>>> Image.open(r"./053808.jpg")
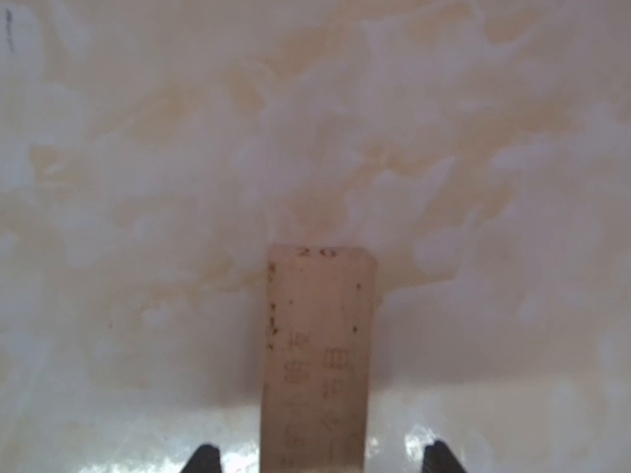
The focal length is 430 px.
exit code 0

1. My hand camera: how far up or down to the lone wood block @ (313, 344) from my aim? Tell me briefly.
It's 2.3 cm up.
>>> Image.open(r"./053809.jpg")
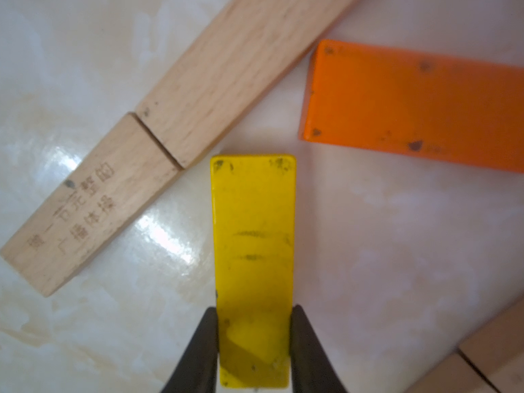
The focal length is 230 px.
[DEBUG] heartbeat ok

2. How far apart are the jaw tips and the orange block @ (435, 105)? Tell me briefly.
The gap is 9.8 cm.
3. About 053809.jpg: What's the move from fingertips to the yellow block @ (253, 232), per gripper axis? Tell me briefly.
Approximately 0.1 cm to the right, 4.0 cm up and 0.3 cm forward.
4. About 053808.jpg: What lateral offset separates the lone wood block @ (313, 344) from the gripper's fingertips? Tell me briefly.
Should be 0.1 cm to the left.
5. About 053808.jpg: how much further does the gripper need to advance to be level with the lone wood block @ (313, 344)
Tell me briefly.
About 1.2 cm, forward only.
